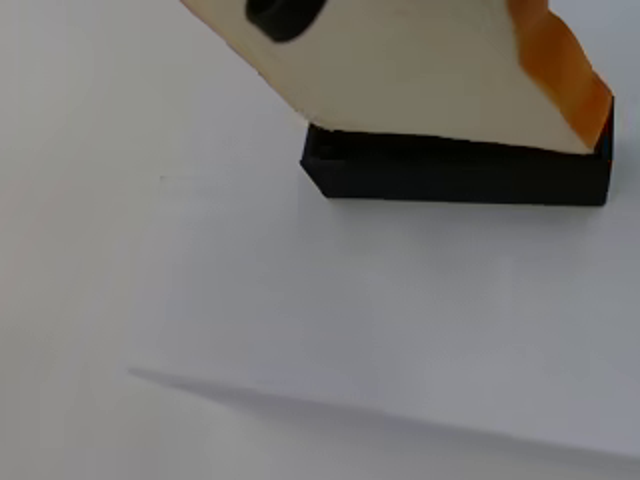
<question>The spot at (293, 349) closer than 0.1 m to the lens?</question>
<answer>no</answer>
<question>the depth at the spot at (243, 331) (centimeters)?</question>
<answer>Close to 27.7 cm.</answer>
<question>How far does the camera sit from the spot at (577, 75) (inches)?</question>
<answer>Maybe 7.8 in.</answer>
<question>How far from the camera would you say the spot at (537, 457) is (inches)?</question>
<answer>Looks like 8.7 in.</answer>
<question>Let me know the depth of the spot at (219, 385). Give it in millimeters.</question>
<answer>272 mm, roughly.</answer>
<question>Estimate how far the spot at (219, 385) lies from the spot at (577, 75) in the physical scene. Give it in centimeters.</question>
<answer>19.0 cm</answer>
